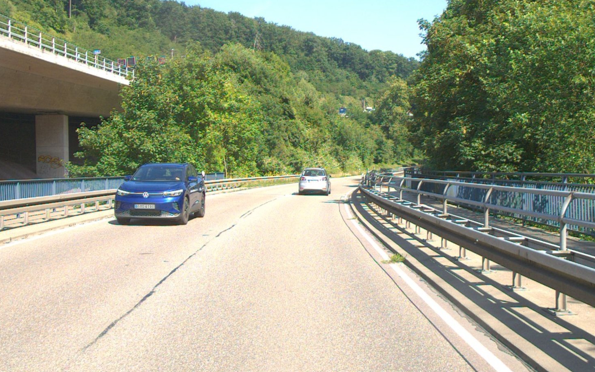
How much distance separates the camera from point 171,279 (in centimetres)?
892

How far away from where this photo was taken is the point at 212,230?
50.5 feet

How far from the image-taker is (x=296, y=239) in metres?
13.9

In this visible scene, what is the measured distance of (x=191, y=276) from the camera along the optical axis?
30.3 feet

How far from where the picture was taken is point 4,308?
22.9 ft

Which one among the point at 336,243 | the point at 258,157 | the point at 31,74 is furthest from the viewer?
the point at 258,157

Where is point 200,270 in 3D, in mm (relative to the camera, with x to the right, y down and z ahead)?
(-1422, 1183, 9683)

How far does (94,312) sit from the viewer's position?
6.86m

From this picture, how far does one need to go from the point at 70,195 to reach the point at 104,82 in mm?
46125

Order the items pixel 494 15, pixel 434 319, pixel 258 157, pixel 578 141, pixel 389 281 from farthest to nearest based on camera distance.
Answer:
pixel 258 157 > pixel 494 15 > pixel 578 141 > pixel 389 281 > pixel 434 319

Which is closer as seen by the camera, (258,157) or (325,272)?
(325,272)

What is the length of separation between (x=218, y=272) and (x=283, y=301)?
219 cm

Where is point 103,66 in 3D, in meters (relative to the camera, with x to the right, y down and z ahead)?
(-16.53, -9.73, 55.92)

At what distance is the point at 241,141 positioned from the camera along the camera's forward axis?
5933 centimetres

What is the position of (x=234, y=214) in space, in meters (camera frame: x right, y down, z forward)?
(-1.97, 0.86, 20.48)

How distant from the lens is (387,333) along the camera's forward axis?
20.5ft

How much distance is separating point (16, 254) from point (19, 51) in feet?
101

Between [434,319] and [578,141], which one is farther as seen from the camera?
[578,141]

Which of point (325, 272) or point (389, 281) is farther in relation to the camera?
point (325, 272)

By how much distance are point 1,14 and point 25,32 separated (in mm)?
3574

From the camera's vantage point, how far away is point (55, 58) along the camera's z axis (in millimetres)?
44182

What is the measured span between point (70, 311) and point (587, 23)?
13872 millimetres

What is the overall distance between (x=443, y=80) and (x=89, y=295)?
1979 cm
